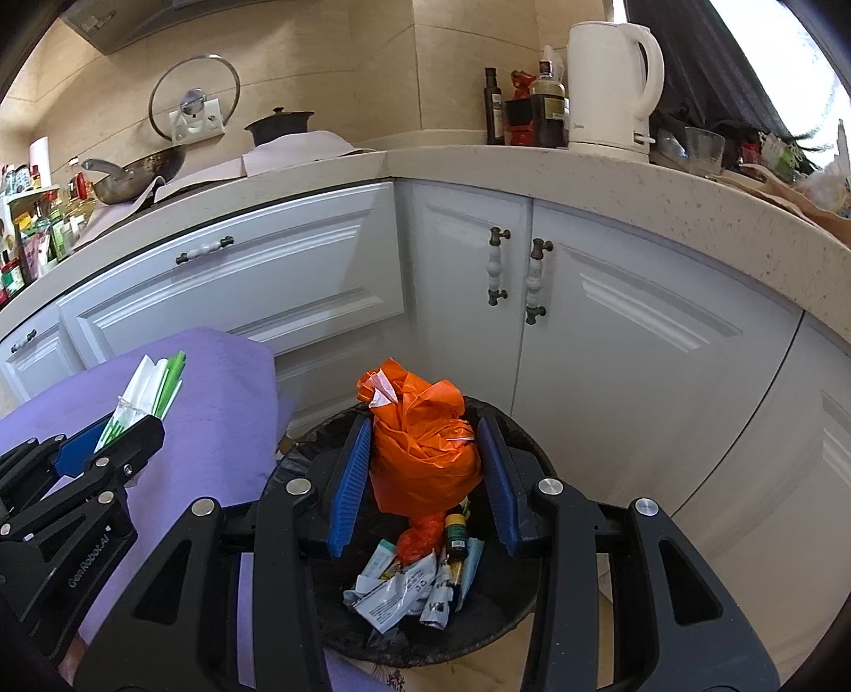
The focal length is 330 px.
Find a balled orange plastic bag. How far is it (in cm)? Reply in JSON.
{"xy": [424, 467], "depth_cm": 9.8}
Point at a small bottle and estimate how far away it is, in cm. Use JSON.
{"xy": [492, 92], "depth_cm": 66.0}
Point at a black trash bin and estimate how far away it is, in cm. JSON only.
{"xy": [503, 592], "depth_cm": 22.2}
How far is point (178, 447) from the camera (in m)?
0.202
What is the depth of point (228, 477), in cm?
19.9
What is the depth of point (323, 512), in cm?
7.0
